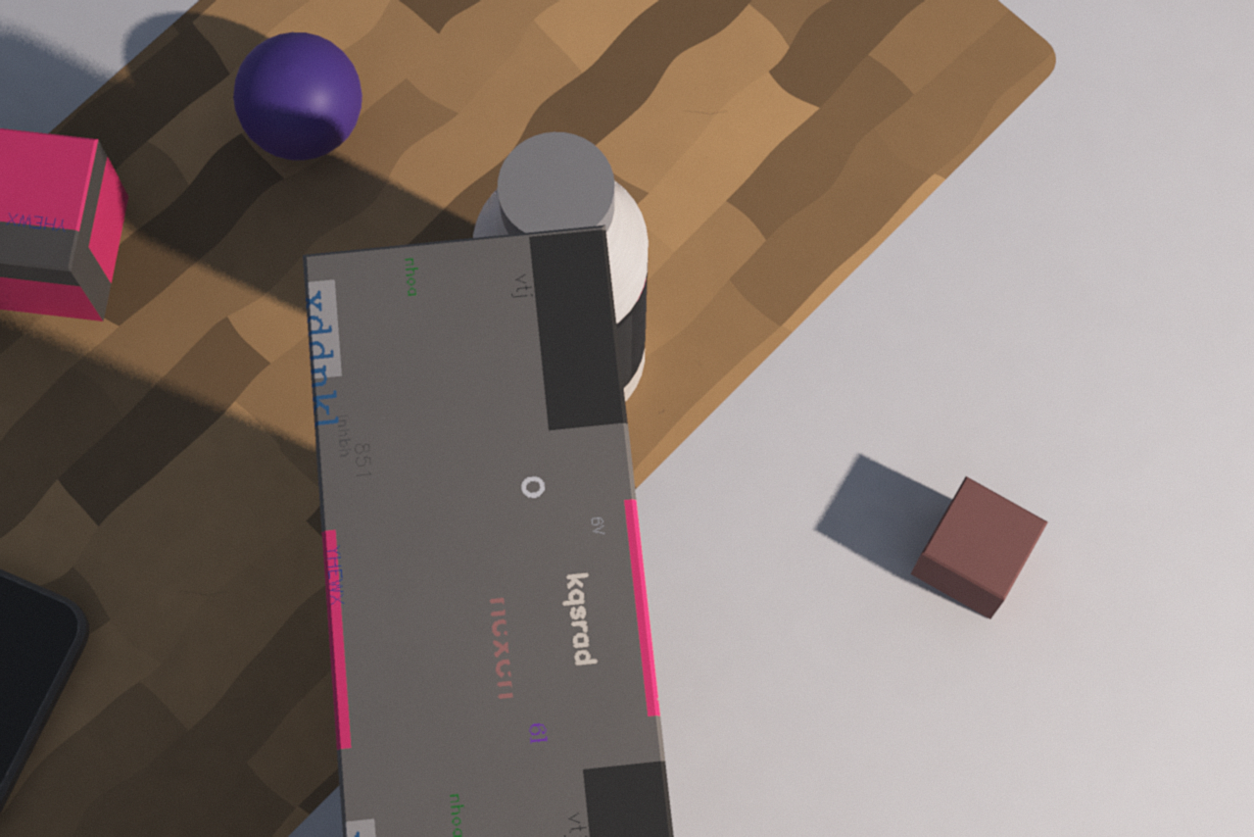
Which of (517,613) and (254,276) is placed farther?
(254,276)

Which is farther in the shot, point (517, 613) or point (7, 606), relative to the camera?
point (7, 606)

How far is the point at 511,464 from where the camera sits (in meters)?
0.404

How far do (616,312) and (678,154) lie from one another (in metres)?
0.124

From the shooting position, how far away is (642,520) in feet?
2.275

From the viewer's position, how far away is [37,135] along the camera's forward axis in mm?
681

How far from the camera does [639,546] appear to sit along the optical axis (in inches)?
15.75

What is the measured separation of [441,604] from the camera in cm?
39.7

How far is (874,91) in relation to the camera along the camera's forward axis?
28.94 inches

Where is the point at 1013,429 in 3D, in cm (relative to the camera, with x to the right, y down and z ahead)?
(11.9, 0.3, 70.2)

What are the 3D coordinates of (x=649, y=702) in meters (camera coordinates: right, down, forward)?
(0.004, 0.049, 0.392)

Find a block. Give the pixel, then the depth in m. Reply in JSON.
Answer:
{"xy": [979, 548], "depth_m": 0.663}

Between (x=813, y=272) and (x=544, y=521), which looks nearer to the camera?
(x=544, y=521)

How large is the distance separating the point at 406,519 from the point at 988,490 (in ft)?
0.996

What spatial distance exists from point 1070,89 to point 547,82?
169 millimetres

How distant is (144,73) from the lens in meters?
0.737

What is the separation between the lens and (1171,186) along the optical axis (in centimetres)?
72.6

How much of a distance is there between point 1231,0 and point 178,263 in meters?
0.352
